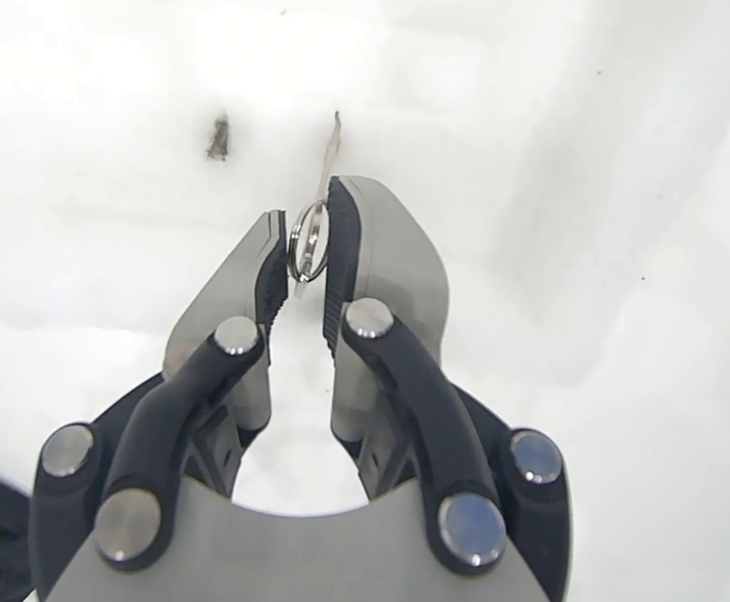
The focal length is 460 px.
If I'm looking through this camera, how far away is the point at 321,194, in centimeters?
15.8 cm.

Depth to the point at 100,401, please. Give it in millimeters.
234 mm.

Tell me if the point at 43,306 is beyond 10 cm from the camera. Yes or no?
Yes.

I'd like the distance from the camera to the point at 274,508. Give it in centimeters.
29.8 cm.

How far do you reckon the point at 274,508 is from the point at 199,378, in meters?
0.246 m.

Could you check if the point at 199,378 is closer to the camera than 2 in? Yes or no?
No.

